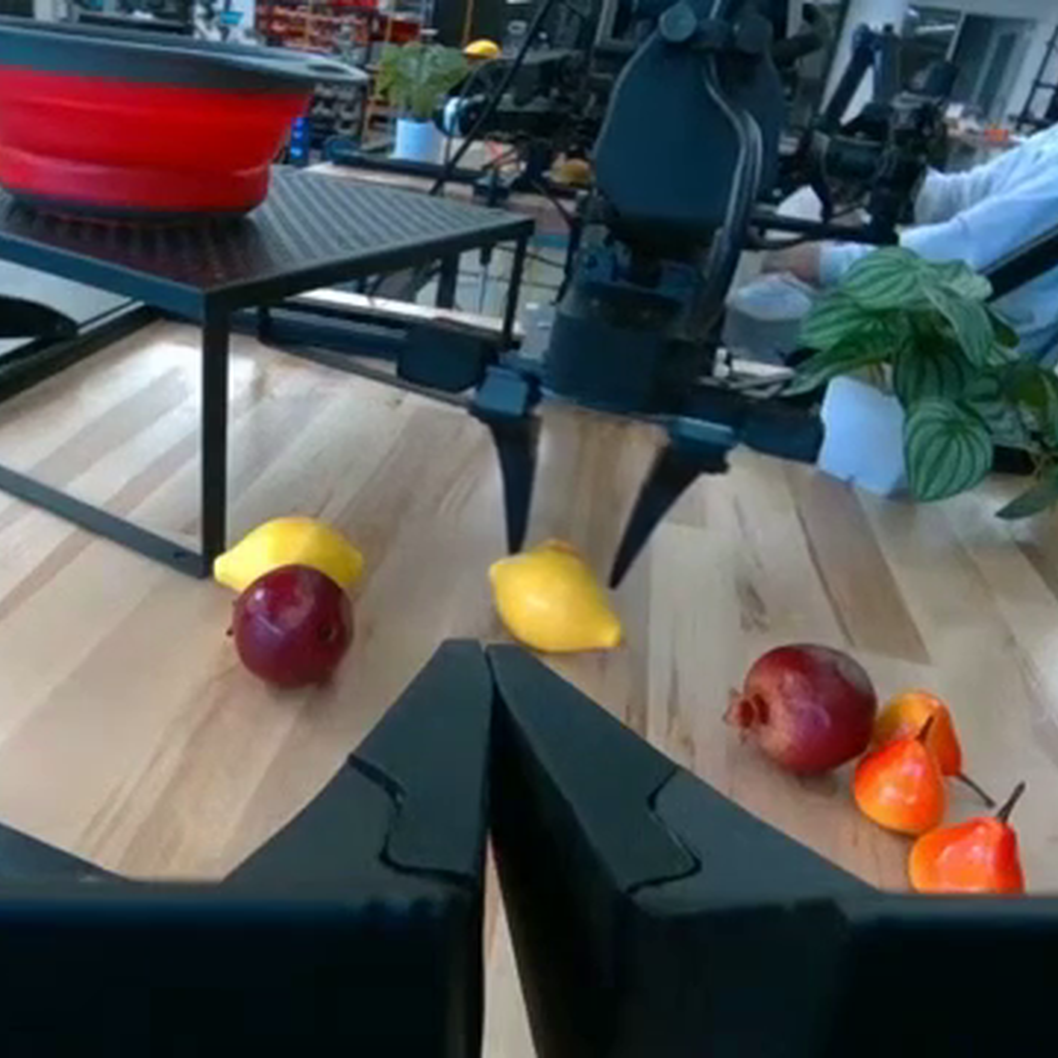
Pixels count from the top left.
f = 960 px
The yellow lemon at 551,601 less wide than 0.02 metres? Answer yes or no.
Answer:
No
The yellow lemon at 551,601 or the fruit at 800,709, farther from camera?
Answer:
The yellow lemon
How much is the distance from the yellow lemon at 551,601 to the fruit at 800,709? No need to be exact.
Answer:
11 centimetres
